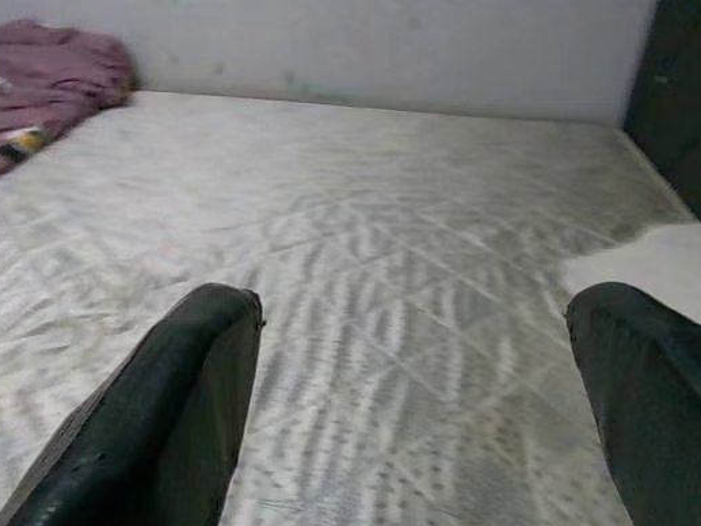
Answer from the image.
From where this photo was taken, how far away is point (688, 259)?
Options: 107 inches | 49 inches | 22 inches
22 inches

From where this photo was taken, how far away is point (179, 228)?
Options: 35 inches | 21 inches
35 inches

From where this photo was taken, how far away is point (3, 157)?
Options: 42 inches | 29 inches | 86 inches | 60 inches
42 inches

